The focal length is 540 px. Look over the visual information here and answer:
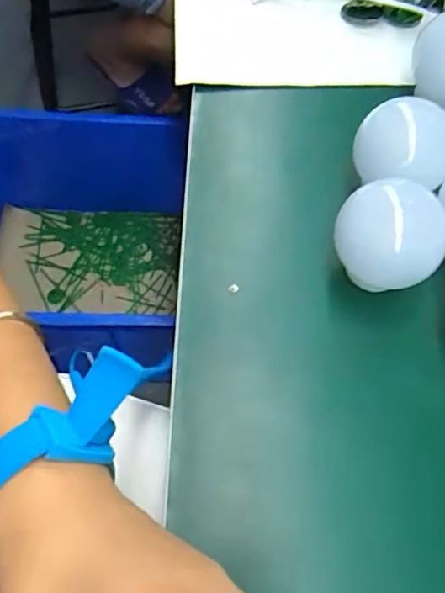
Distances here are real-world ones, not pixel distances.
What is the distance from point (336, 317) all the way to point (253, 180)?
10.7 cm

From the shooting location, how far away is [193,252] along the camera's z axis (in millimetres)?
335

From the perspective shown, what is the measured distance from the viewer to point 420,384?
0.327m

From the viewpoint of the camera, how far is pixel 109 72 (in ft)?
3.651

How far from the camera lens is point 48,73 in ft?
3.990

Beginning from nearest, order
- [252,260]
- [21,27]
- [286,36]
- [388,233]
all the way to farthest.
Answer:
[388,233]
[252,260]
[286,36]
[21,27]

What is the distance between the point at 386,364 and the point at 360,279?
60 mm

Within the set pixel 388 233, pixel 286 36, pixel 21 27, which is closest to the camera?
pixel 388 233

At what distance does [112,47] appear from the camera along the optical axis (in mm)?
1048

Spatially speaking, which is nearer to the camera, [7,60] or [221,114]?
[221,114]

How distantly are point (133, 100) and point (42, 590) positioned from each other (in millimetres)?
1085

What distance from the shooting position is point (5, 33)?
115.7 centimetres

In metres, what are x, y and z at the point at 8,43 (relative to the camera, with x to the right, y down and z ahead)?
(-0.470, -0.558, 1.171)

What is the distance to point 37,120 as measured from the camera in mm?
999

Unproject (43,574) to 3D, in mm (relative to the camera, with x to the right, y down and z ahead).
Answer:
(-56, 87, 178)

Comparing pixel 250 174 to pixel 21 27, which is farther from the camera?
pixel 21 27

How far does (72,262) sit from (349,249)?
0.902m

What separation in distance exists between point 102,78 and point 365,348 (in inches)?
39.94

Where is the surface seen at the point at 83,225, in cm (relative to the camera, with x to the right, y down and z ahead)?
(-29.5, -15.2, 115.6)

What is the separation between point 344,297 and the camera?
13.07 inches

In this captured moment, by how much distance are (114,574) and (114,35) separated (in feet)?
3.436

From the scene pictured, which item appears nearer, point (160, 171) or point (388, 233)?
point (388, 233)

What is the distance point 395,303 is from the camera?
32.0 cm
